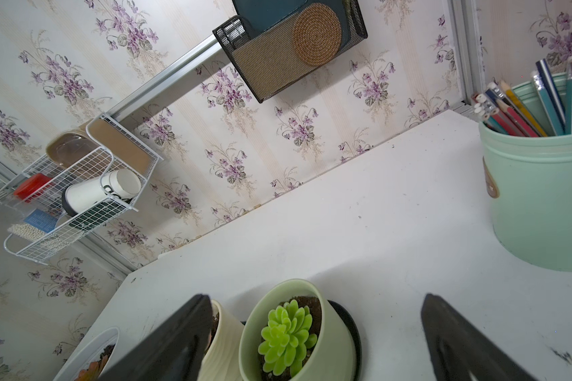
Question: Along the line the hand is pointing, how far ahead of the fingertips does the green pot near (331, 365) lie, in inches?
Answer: 2.1 inches in the pointing direction.

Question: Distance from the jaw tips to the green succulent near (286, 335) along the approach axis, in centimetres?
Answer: The green succulent near (286, 335): 7.2 centimetres.

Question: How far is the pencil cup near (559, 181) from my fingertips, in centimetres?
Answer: Close to 22.8 centimetres.

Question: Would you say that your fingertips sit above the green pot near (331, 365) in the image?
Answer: Yes.

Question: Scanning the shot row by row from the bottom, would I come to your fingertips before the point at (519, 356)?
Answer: No.

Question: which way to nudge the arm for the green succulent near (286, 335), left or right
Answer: Left!

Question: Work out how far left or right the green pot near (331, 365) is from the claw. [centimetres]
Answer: 1.7 centimetres right, roughly.

